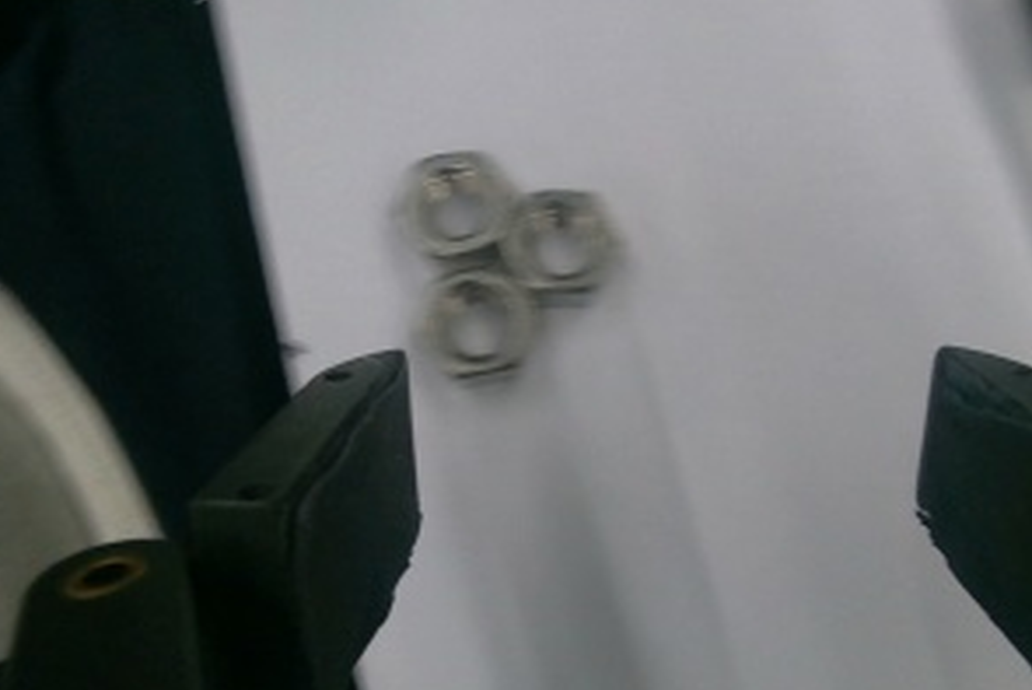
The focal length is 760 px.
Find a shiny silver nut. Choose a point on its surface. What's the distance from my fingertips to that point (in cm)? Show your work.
Where the fingertips would meet: pixel (664, 390), depth ~ 11.2 cm
Shiny silver nut: pixel (477, 320), depth ~ 15.7 cm
Forward = object depth - fingertip depth = 15.7 - 11.2 = 4.5 cm
Right of the fingertips ~ -3.5 cm
Down from the fingertips ~ -1.2 cm
Distance = sqrt(forward**2 + right**2 + down**2) = sqrt(4.5**2 + (-3.5)**2 + (-1.2)**2) = 5.8 cm
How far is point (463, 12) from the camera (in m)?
0.169
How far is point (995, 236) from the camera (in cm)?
17.0
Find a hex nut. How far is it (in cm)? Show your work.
Location: (460, 194)
Edge pixels: (406, 189), (509, 223)
Size in the image = sqrt((509 - 406)**2 + (223 - 189)**2) = 108 px
Physical size ~ 2.2 cm
Depth = focal length * physical size / size in the image = 760 * 2.2 / 108 = 15.5 cm
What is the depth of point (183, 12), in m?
0.196
